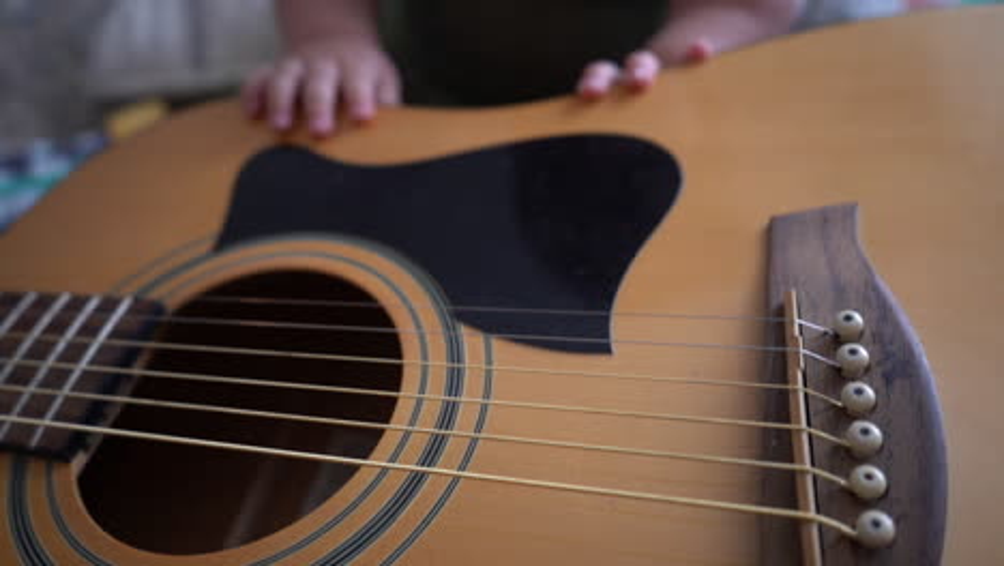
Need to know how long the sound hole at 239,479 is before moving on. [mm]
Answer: 106
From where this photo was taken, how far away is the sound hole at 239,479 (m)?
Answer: 0.299
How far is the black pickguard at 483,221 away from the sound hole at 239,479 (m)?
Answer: 0.110
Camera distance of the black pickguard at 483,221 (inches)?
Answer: 11.1
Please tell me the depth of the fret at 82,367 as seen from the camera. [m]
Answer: 0.268
